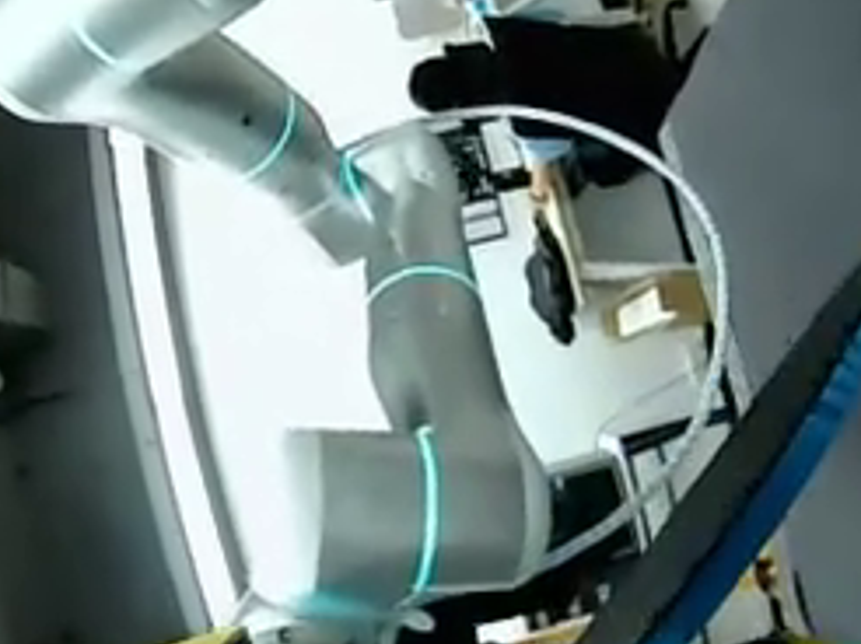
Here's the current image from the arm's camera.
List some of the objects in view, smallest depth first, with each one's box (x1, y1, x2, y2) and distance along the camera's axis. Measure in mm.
- cardboard box: [606, 270, 710, 340], 2645 mm
- white desk: [528, 164, 693, 304], 2699 mm

